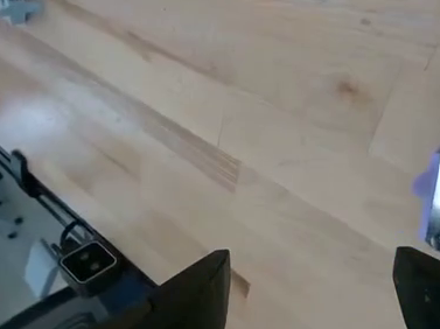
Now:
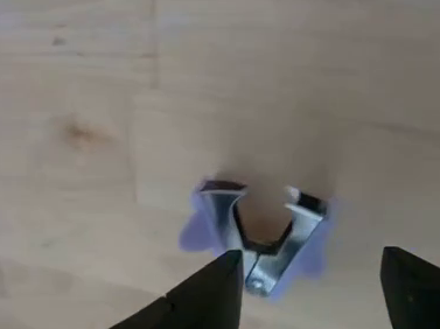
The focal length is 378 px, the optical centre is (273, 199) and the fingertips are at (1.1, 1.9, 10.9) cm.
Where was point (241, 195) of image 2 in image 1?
out of view
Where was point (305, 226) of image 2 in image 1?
out of view
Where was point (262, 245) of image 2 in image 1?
out of view
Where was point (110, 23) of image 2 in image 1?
[411, 17]
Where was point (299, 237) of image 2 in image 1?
out of view
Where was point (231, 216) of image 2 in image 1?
out of view
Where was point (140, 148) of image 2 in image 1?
[392, 112]
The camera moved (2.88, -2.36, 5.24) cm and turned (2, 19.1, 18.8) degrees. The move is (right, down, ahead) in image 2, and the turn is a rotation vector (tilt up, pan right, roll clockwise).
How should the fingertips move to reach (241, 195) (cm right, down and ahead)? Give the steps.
In image 1: out of view, so can't triangulate
Depth ≈ 13.3 cm
Right of the camera = (x − centre x) × depth ÷ focal length = (241 − 273) × 13.3 ÷ 378 = -1.1 cm
Down from the camera = (y − centre y) × depth ÷ focal length = (195 − 199) × 13.3 ÷ 378 = -0.1 cm
From the fingertips = (right, down, depth) − fingertips = (-1.1, -0.1, 13.3) − (1.1, 1.9, 10.9) = (-2.2, -2.0, 2.4) cm
Between the fingers? no
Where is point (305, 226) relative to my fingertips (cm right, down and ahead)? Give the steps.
In image 1: out of view, so can't triangulate
Depth ≈ 12.5 cm
Right of the camera = (x − centre x) × depth ÷ focal length = (305 − 273) × 12.5 ÷ 378 = 1.1 cm
Down from the camera = (y − centre y) × depth ÷ focal length = (226 − 199) × 12.5 ÷ 378 = 0.9 cm
From the fingertips = (right, down, depth) − fingertips = (1.1, 0.9, 12.5) − (1.1, 1.9, 10.9) = (0.0, -1.0, 1.6) cm
Between the fingers? no
